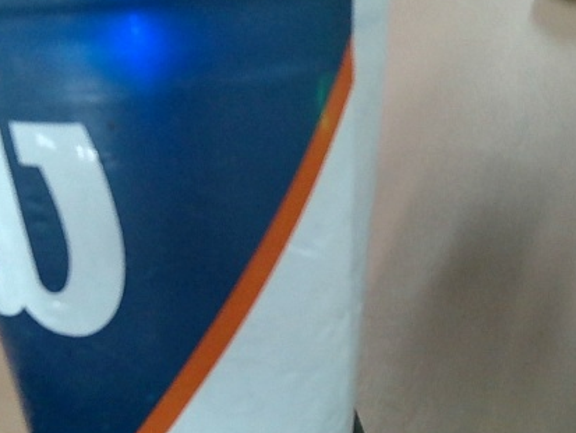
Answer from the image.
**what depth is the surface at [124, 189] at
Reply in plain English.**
The surface at [124, 189] is at a depth of 2.4 inches.

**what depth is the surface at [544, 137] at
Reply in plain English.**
The surface at [544, 137] is at a depth of 15.8 inches.

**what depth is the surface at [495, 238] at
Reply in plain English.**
The surface at [495, 238] is at a depth of 14.0 inches.

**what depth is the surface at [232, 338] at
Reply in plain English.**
The surface at [232, 338] is at a depth of 2.8 inches.

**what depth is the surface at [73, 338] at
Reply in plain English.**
The surface at [73, 338] is at a depth of 2.8 inches.

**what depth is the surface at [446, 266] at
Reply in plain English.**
The surface at [446, 266] is at a depth of 13.7 inches.

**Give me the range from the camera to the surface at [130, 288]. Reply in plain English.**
The surface at [130, 288] has a depth from the camera of 2.6 inches.

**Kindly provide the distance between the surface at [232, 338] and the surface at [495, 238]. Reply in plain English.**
distance from the surface at [232, 338] to the surface at [495, 238] is roughly 12.5 inches

